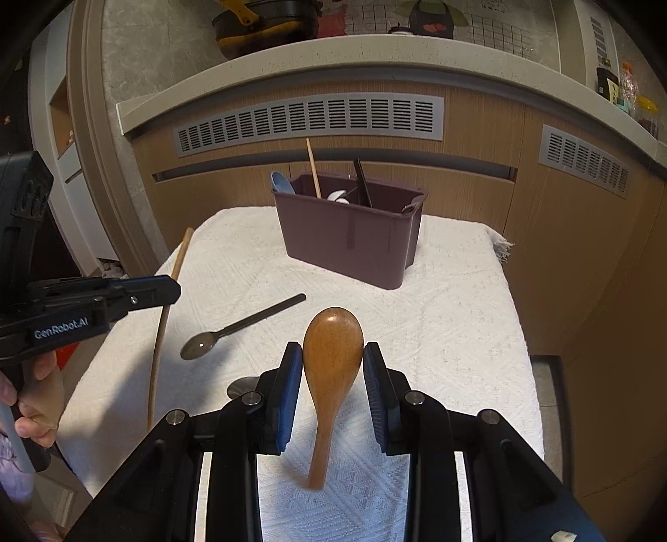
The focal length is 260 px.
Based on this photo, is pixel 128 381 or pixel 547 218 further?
pixel 547 218

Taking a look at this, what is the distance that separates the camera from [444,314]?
271 mm

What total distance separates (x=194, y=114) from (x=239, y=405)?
23.95 inches

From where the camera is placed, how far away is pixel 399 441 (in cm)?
6.6

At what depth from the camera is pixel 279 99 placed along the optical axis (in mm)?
378

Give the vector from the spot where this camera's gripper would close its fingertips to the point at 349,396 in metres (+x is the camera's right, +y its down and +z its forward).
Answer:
(0.014, 0.063, 0.082)

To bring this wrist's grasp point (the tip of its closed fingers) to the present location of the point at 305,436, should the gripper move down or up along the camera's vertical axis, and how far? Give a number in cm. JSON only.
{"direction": "down", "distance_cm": 9.0}

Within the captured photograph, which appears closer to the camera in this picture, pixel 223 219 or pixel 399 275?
pixel 399 275

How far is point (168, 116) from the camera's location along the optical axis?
430 mm

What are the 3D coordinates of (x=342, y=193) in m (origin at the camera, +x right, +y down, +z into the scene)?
(0.011, -0.103, 0.284)

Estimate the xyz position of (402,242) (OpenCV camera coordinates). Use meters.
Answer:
(0.075, -0.043, 0.265)

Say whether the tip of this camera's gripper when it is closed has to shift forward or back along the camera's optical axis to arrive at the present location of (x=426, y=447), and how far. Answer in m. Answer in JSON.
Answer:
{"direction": "back", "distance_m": 0.075}

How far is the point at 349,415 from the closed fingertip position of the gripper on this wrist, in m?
0.10

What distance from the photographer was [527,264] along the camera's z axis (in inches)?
17.58

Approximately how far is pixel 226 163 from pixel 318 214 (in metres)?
0.35

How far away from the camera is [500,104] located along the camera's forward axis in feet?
0.92

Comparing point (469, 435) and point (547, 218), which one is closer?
point (469, 435)

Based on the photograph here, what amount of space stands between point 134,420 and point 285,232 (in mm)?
309

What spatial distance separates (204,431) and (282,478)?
139mm

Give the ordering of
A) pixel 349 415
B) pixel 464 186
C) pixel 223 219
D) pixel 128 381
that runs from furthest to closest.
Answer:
pixel 223 219 > pixel 464 186 > pixel 128 381 > pixel 349 415

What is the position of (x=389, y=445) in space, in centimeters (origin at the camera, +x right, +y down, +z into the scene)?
(1.8, 5.0, 6.6)

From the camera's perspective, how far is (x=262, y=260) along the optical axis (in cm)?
37.4

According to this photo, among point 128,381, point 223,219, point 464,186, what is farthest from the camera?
point 223,219

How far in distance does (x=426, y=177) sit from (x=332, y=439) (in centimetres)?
42.7

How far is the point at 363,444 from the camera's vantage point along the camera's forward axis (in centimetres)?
17.6

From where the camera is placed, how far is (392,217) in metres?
0.24

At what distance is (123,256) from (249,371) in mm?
731
